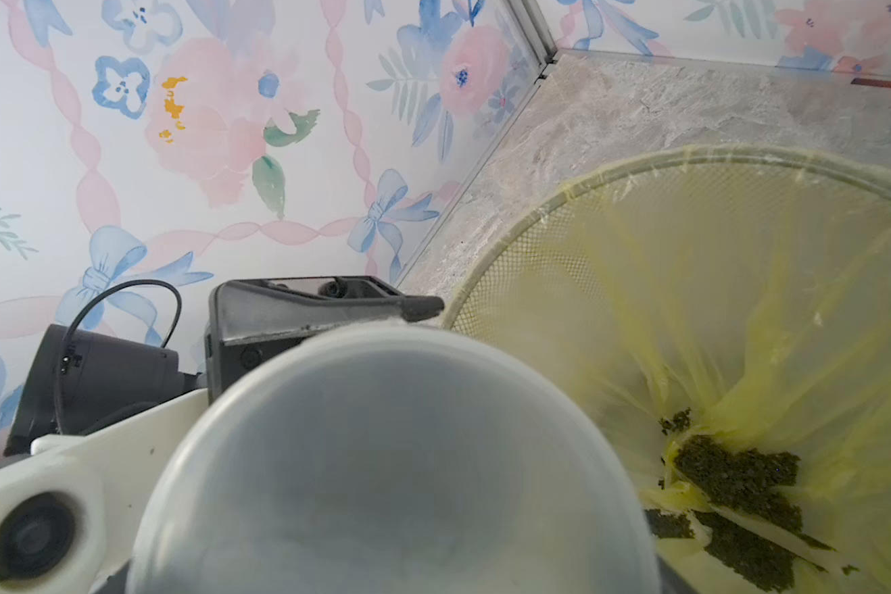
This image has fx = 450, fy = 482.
[request] Would moving the gripper 7 cm in its pointing direction leave it still before the yellow bag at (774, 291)?
[reply] Yes.
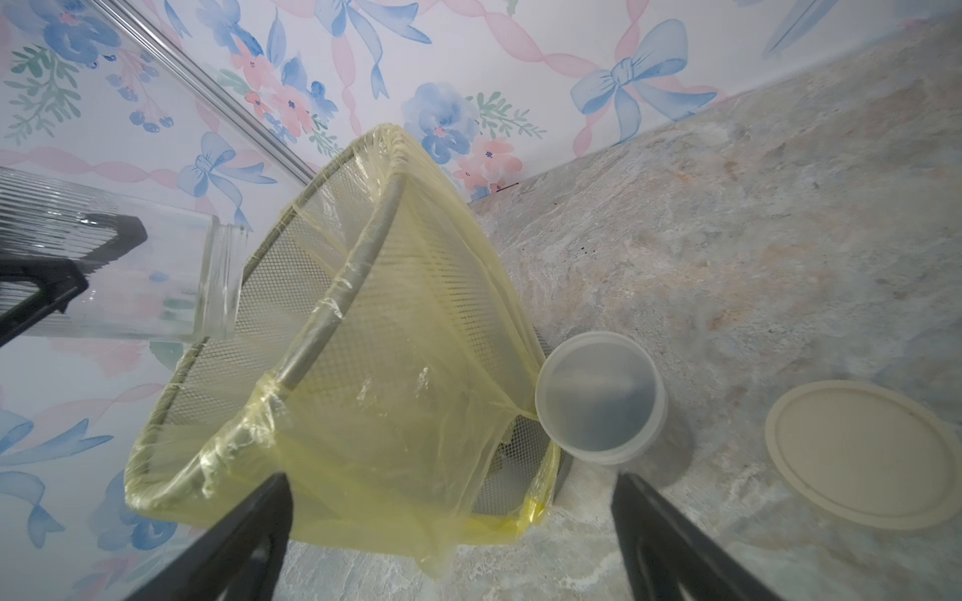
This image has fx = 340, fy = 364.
[request] Would moving the gripper 10 cm in its pointing direction leave it still before the tan round lid?
[reply] No.
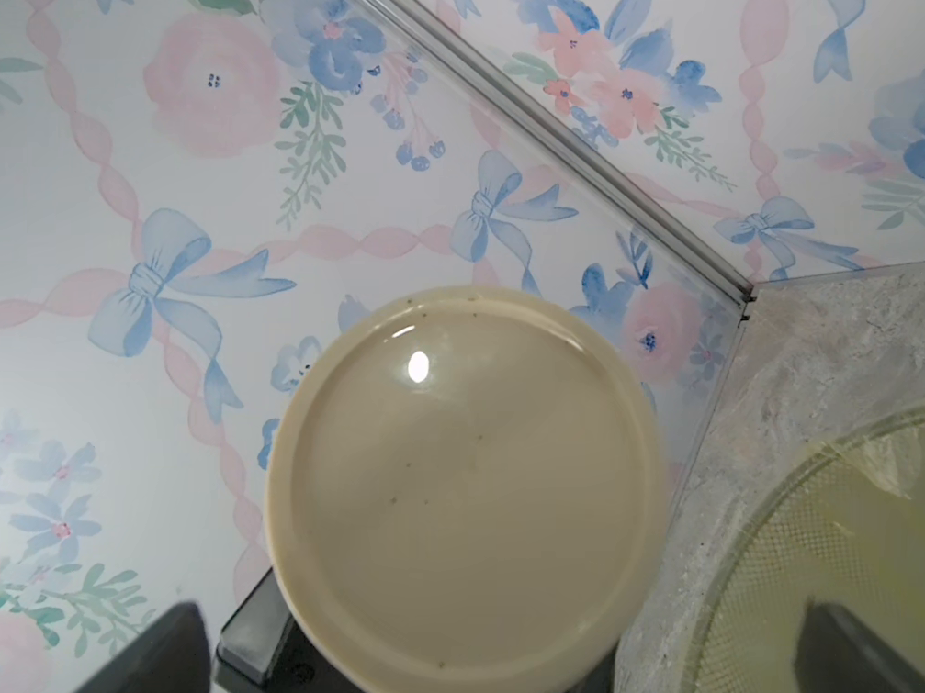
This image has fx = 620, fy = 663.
[request] Would moving the gripper 4.7 cm in its pointing direction leave it still before the tan round lid?
[reply] No.
